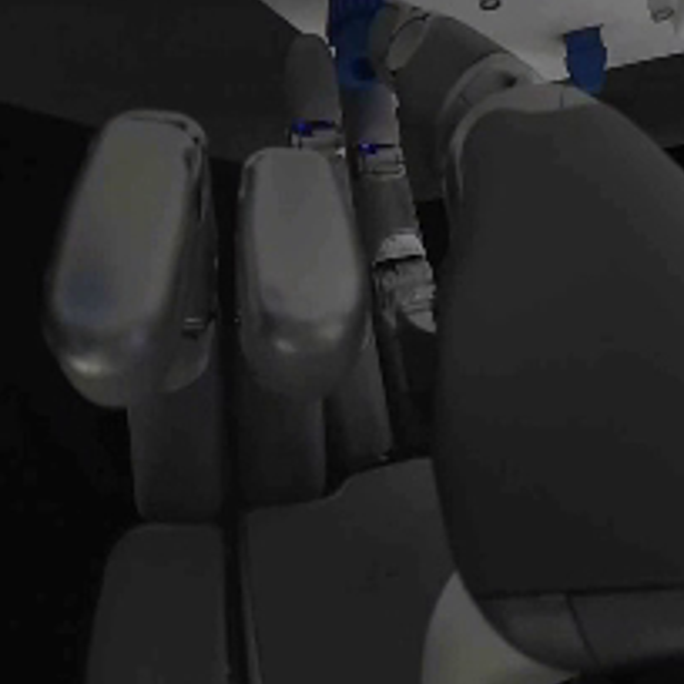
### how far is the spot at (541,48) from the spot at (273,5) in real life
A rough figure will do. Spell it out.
thirteen centimetres

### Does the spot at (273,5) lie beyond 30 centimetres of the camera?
no

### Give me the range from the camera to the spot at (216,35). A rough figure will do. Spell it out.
sixteen centimetres

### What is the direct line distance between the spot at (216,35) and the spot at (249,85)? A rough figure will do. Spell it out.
five centimetres

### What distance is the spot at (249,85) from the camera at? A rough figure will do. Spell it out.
twenty centimetres

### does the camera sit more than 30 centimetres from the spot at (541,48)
no

